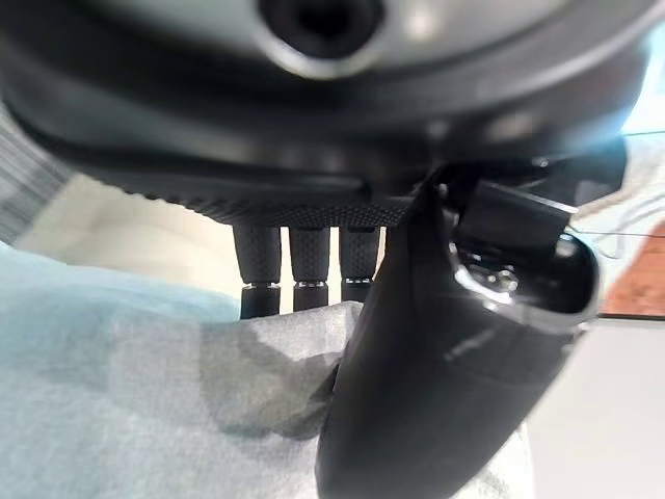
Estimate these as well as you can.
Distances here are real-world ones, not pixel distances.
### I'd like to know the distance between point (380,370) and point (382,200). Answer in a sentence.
Taking depth into account, point (380,370) and point (382,200) are 44 mm apart.

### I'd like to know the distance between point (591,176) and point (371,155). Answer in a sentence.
Taking depth into account, point (591,176) and point (371,155) are 42 mm apart.

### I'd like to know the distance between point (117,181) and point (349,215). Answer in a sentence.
Taking depth into account, point (117,181) and point (349,215) are 54 mm apart.

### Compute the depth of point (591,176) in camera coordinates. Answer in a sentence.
The photo places point (591,176) at a depth of 60 mm.

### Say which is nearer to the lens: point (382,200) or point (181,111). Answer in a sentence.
Between point (382,200) and point (181,111), the lens is nearest to point (181,111).

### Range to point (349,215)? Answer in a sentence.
Looking through the camera, point (349,215) is about 86 mm away.

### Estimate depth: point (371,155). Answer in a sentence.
Point (371,155) is at a depth of 61 mm.

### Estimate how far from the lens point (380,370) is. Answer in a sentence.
The photo places point (380,370) at a depth of 83 mm.

